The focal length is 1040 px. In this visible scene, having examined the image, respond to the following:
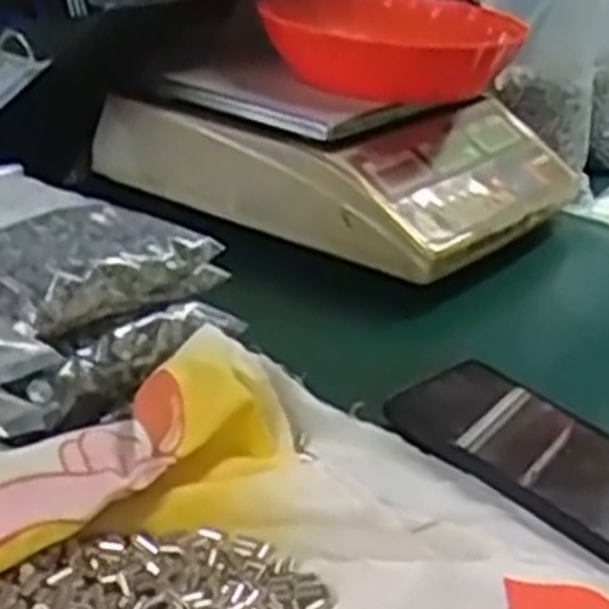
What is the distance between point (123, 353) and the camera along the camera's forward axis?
1.733 ft

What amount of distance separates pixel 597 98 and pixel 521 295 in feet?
0.900

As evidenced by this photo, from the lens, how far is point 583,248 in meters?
0.899

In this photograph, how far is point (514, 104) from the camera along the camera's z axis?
945mm

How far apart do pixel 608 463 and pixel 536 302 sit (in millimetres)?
341

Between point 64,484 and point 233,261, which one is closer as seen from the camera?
point 64,484

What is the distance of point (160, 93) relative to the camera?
0.809 m

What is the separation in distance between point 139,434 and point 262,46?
0.465m

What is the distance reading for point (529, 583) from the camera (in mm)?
424

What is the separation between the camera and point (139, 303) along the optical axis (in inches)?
21.56

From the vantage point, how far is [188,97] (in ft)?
2.604

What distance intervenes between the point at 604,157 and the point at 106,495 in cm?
72.6

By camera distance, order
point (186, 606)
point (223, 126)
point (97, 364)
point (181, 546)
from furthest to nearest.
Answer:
point (223, 126) > point (97, 364) > point (181, 546) > point (186, 606)

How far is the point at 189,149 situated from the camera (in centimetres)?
80.2

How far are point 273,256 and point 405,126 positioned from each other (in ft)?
0.459

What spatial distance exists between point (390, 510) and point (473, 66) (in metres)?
0.433

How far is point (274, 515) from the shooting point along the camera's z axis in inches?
18.83

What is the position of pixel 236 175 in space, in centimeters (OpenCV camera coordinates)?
(-5.0, -9.5, 78.7)

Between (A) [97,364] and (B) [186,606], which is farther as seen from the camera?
(A) [97,364]

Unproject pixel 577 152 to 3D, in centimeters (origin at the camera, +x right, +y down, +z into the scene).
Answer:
(25.7, -14.3, 98.0)

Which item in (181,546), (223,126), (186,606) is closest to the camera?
(186,606)

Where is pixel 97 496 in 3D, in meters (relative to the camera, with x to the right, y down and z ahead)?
(-0.089, 0.083, 0.448)

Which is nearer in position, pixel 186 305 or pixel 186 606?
pixel 186 606
